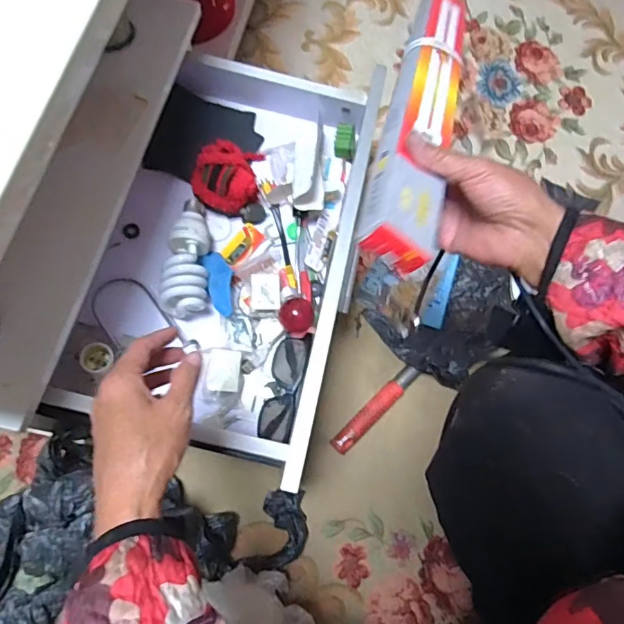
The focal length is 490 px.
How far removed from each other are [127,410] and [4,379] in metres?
0.219

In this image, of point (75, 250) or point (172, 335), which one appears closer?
point (172, 335)

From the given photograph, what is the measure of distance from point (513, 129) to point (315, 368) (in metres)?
0.622

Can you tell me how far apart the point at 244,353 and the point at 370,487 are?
0.825ft

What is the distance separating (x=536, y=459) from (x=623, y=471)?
5.8cm

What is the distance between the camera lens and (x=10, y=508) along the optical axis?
1.998 ft

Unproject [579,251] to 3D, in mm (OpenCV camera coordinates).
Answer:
(177, -40, 327)

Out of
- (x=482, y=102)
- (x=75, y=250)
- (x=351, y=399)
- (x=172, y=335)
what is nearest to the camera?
(x=172, y=335)

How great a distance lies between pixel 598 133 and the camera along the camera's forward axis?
872 millimetres

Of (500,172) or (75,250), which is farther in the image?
(75,250)

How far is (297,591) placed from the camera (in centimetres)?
62.1

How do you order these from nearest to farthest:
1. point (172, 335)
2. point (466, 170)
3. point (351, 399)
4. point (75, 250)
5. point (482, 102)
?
point (466, 170) < point (172, 335) < point (75, 250) < point (351, 399) < point (482, 102)

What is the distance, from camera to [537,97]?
2.897 ft

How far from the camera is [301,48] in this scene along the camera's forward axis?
88.4 centimetres

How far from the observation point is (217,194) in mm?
624

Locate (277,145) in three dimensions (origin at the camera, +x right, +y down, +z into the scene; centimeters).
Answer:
(-4.8, -23.2, 68.8)

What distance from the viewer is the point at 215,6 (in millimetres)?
736

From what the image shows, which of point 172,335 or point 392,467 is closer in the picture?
point 172,335

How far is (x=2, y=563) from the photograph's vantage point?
562 millimetres

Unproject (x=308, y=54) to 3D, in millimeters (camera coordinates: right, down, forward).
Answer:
(-7, -458, 880)

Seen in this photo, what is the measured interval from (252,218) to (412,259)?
375 mm

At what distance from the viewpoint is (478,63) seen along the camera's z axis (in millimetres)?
899

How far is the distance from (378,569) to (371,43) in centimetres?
86.1
